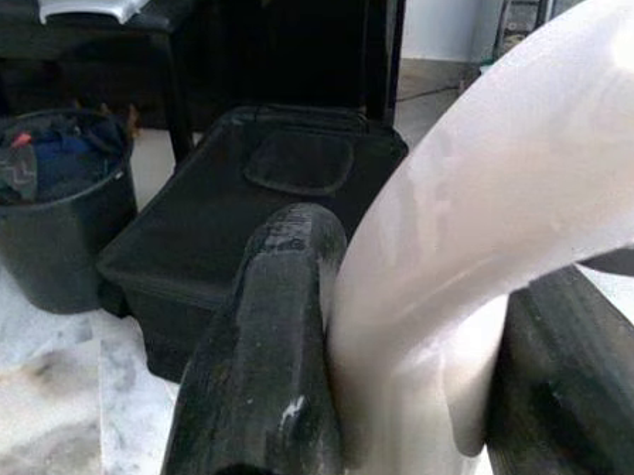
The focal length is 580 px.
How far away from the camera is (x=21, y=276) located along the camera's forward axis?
0.94 metres

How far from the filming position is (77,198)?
833mm

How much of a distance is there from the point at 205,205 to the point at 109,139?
21.4 centimetres

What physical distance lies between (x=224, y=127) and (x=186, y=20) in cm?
21.1

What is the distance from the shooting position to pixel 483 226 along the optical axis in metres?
0.07

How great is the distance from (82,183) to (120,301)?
0.735ft

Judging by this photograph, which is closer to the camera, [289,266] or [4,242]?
[289,266]

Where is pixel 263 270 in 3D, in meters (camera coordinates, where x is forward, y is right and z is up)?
(0.074, -0.007, -0.004)

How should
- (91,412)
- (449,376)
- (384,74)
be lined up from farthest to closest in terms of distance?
(384,74) > (91,412) > (449,376)

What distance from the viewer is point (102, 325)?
0.98 metres

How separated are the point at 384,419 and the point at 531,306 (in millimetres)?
21

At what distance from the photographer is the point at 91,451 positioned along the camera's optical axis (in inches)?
32.48

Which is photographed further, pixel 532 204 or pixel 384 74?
pixel 384 74

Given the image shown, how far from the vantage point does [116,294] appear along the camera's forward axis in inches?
38.58

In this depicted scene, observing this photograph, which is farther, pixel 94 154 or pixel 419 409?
pixel 94 154

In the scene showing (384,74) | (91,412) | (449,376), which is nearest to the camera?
(449,376)

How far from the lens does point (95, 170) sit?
0.90m

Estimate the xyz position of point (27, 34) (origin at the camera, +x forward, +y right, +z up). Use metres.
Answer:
(0.871, -0.444, 0.312)

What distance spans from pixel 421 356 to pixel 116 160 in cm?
92.4

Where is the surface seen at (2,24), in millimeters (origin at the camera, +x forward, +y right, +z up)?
(868, -482, 326)

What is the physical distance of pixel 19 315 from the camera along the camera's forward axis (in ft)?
3.29

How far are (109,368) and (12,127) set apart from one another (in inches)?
16.61

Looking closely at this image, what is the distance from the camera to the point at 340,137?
1.01 m
